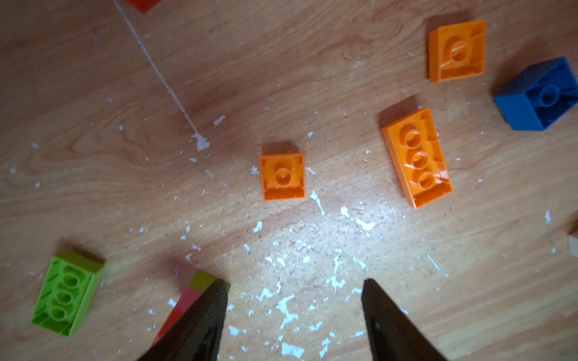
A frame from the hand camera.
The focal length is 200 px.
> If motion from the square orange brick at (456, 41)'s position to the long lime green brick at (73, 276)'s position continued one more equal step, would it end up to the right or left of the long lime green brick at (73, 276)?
left
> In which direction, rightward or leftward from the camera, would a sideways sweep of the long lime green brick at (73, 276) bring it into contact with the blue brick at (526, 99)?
rightward
